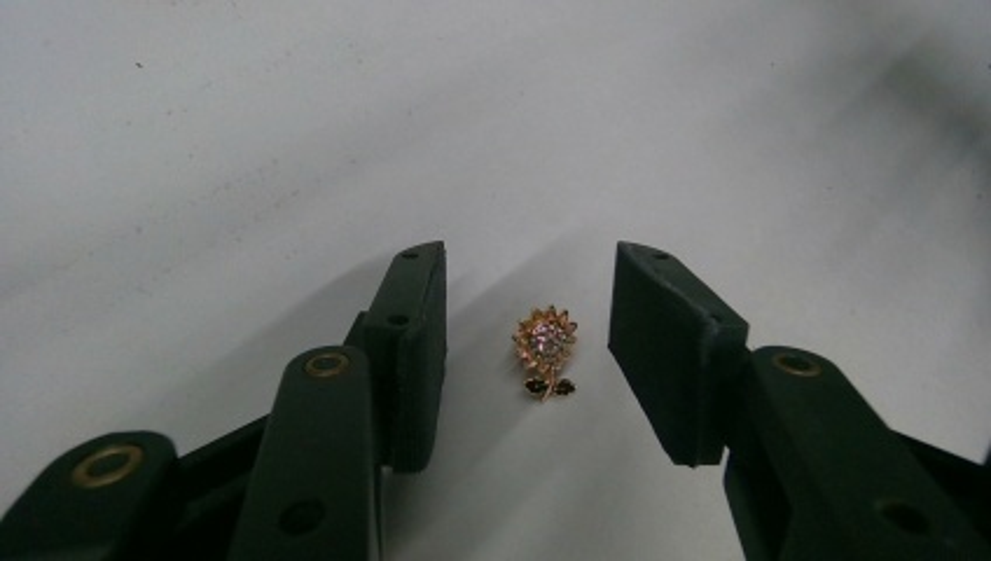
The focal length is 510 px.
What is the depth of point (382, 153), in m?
0.122
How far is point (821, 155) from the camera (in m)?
0.179
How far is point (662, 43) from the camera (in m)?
0.170
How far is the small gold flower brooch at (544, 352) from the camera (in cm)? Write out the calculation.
Actual size ≈ 2.0 cm
Edges: (544, 309), (544, 398)
Apparent size = 398 - 309 = 89 px
Depth = focal length × actual size / apparent size = 510 × 2.0 / 89 = 11.5 cm
